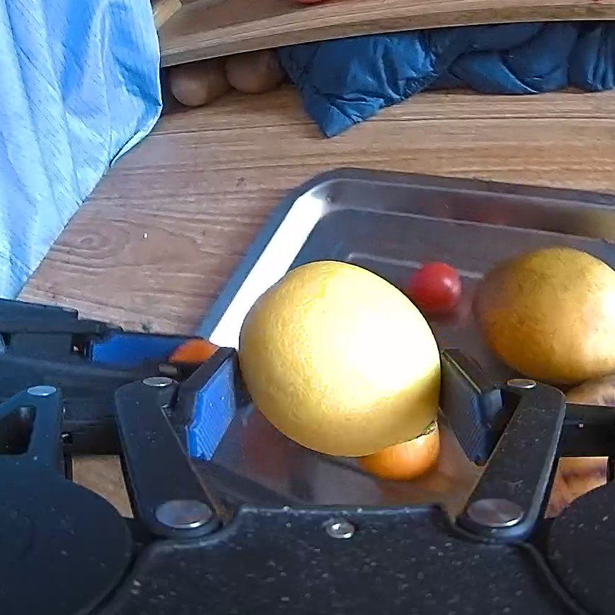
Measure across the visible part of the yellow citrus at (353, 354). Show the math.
Physical span ≈ 4.7 cm
Opposite edges: (316, 452), (383, 279)
Apparent span = √((383 - 316)² + (452 - 279)²) = 186 px
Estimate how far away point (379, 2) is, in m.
0.359
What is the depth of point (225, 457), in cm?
23.6
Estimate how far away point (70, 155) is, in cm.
42.1
